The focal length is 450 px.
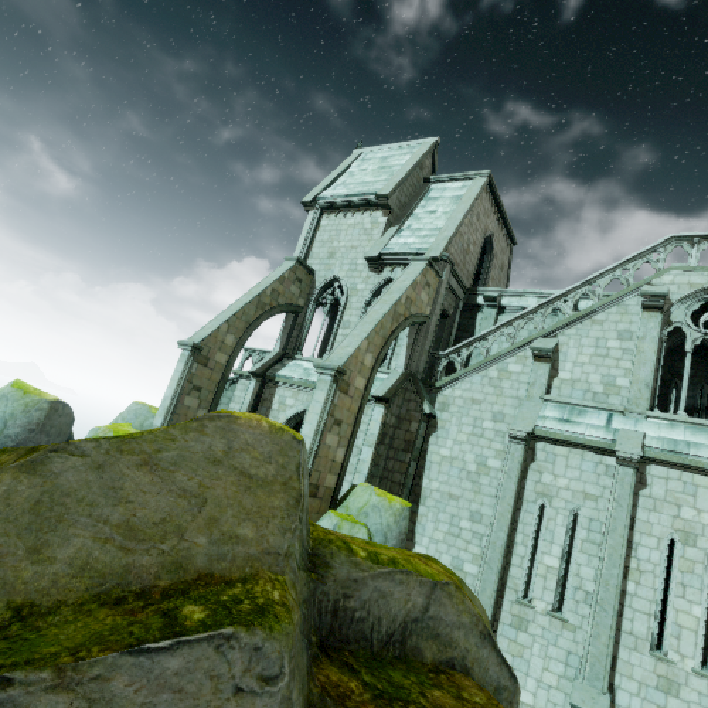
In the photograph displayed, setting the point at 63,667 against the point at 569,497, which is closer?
the point at 63,667

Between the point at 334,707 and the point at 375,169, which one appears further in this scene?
the point at 375,169

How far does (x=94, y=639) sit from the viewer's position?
152 inches

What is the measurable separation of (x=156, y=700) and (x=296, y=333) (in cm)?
1911

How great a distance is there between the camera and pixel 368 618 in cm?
619

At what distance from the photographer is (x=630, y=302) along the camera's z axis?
15.6m

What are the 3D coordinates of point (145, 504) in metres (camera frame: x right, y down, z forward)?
(-2.32, 1.69, 5.14)

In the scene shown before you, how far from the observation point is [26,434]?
1382 cm

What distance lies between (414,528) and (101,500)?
13.6 m

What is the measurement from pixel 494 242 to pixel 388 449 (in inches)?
548

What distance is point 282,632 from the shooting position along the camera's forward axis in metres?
4.37

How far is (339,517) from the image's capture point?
1277 centimetres

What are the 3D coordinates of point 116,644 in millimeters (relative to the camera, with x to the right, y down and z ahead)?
(-1935, 2390, 3765)

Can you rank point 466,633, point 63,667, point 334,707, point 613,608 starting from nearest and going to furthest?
point 63,667 → point 334,707 → point 466,633 → point 613,608

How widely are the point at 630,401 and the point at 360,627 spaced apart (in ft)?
39.7

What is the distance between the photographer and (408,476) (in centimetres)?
1695

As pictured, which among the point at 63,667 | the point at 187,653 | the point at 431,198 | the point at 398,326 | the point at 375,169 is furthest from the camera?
the point at 375,169

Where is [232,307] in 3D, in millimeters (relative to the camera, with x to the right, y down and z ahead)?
(-5150, -1961, 19760)

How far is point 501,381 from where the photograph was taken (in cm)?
1693

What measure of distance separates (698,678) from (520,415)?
26.0 feet

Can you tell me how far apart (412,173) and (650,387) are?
15.4 m

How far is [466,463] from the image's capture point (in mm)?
16520

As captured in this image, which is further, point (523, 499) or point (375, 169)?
point (375, 169)
